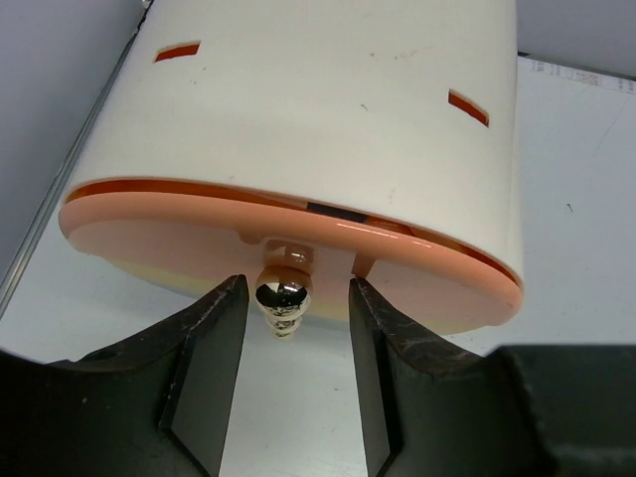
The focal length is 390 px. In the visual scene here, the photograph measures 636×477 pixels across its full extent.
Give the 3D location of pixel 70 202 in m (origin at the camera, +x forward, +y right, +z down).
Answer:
(0.150, -0.094, -0.016)

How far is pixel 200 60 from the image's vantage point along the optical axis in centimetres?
14.2

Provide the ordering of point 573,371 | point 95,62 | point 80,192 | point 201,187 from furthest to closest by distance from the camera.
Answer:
point 95,62
point 80,192
point 201,187
point 573,371

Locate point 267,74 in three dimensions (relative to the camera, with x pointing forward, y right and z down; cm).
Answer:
(13.6, -1.5, -5.9)

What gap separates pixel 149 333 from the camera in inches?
3.59

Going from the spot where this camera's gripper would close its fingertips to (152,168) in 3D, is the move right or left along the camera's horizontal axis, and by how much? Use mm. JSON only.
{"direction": "left", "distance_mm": 47}

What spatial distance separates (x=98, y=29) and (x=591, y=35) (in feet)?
1.840

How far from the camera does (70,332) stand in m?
0.344

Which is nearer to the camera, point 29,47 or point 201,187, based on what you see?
point 201,187

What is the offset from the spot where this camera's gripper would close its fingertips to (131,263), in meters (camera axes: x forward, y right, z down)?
(0.043, -0.083, -0.006)

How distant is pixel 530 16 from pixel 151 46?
458 millimetres

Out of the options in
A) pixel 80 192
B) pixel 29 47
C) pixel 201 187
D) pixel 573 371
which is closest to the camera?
pixel 573 371

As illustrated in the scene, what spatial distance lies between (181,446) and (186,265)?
0.365 feet

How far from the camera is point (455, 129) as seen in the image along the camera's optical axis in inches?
5.57

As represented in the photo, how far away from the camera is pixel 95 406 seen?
0.170 feet

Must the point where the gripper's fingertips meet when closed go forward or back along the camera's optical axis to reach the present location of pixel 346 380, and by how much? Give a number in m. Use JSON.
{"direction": "forward", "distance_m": 0.195}

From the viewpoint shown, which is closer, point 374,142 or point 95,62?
point 374,142

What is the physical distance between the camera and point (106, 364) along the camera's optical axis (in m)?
0.068

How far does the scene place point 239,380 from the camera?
0.340 meters

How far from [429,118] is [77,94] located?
1.404ft

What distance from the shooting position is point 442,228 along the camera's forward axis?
127 millimetres

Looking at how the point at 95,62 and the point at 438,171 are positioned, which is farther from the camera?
the point at 95,62

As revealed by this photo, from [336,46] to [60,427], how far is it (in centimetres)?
13.8

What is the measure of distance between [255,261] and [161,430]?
0.092 meters

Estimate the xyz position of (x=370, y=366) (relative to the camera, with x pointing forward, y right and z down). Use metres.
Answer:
(0.096, 0.015, 0.030)

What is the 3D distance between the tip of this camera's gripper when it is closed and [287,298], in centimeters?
0.7

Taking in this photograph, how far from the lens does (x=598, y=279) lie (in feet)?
1.263
